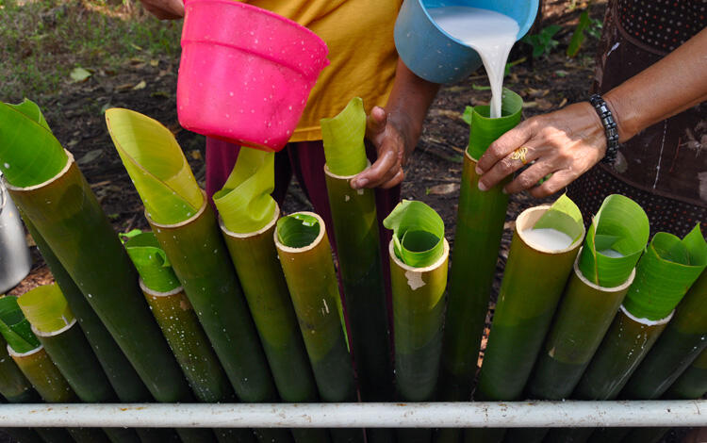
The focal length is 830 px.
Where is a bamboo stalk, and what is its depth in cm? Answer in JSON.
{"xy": [362, 285], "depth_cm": 100.0}
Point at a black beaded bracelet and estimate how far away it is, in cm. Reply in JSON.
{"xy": [607, 127], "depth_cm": 91.0}
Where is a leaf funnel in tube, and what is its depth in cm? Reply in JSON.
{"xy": [155, 166], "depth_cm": 83.4}
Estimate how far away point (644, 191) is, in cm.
118.5
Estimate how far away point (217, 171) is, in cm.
118.7
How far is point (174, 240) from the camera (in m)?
0.843
